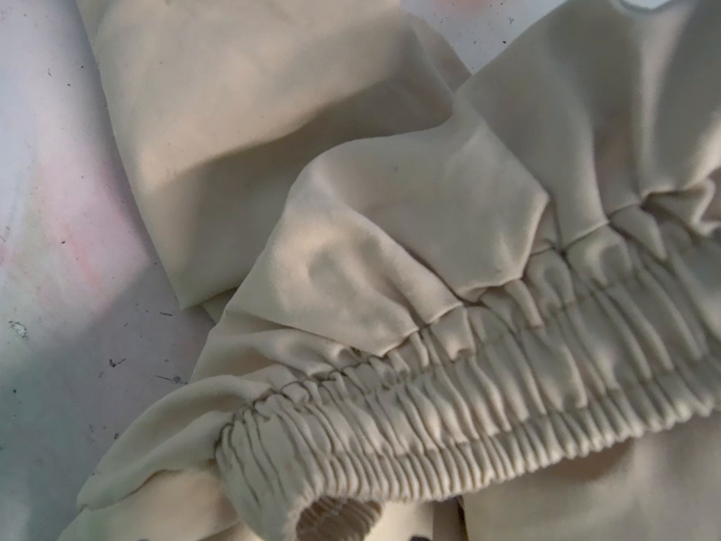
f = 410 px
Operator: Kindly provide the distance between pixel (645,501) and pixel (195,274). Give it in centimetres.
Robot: approx. 17.8 centimetres
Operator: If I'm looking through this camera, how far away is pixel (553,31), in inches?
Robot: approx. 5.1 inches
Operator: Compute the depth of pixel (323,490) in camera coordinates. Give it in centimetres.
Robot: approx. 10.4 centimetres
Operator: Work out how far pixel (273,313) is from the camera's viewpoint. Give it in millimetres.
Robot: approx. 123 millimetres
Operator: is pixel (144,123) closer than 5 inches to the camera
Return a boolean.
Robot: false
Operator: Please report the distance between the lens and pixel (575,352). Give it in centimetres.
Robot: approx. 11.6 centimetres
